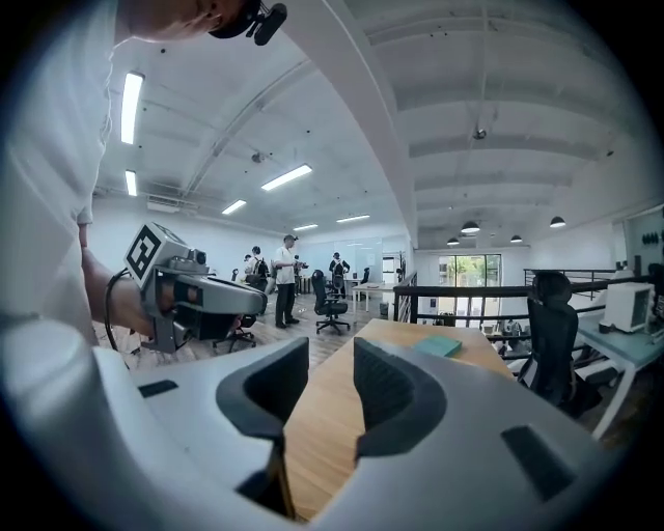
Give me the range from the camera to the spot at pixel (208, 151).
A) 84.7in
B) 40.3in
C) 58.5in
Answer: A
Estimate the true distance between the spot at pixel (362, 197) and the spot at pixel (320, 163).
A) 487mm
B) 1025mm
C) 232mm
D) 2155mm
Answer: D
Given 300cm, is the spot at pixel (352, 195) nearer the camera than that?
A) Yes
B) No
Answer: B
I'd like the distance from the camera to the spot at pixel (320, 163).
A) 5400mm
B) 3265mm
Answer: B
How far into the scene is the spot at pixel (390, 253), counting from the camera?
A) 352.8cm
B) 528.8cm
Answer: B
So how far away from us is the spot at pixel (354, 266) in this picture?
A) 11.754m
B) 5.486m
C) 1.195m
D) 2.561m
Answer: B
